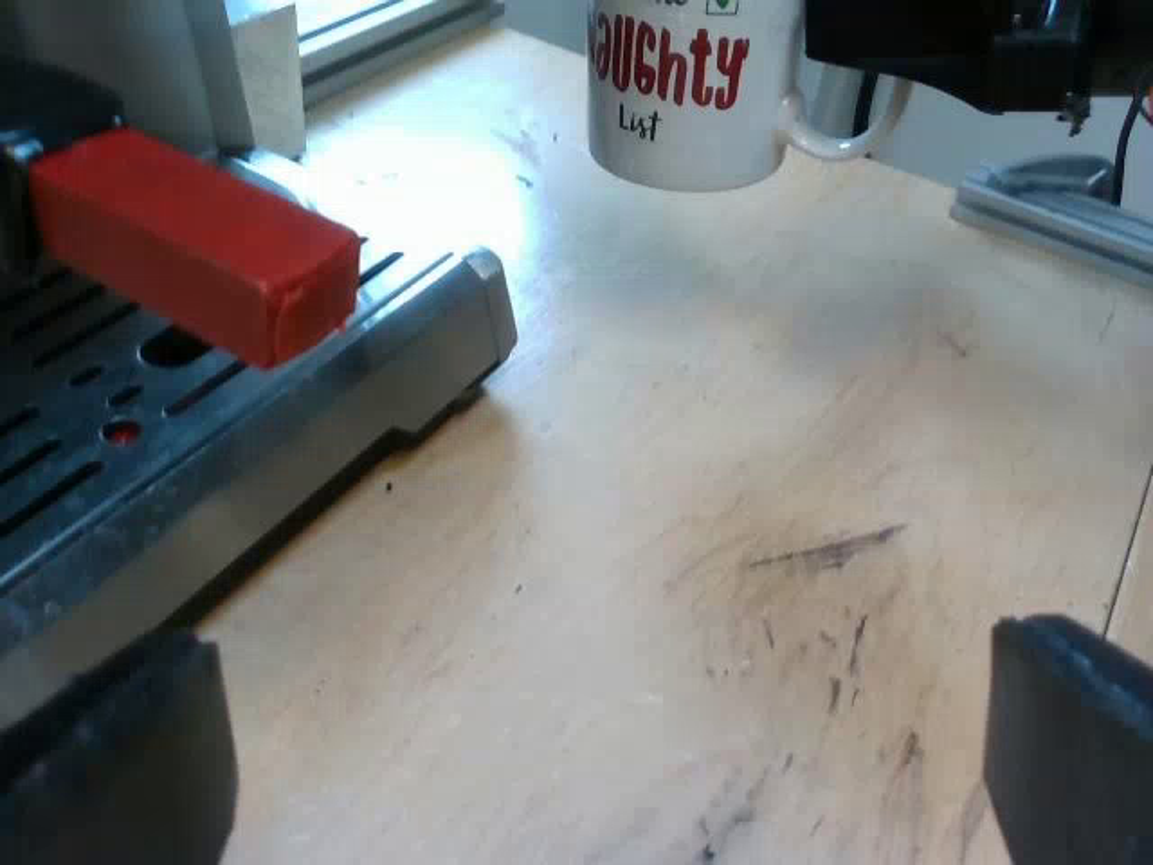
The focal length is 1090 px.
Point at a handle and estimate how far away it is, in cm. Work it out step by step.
Location: (190, 235)
Edge pixels: (30, 166), (344, 318)
Size in pixels = √((344 − 30)² + (318 − 166)²) = 349 px
Actual size ≈ 4.9 cm
Distance = focal length × actual size / size in pixels = 1090 × 4.9 / 349 = 15.3 cm
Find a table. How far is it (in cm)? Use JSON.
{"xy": [721, 451], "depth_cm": 43.1}
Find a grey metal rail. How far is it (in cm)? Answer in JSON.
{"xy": [1054, 202], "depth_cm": 58.2}
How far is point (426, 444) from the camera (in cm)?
41.3
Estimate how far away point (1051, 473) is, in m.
0.444
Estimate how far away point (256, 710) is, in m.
0.320
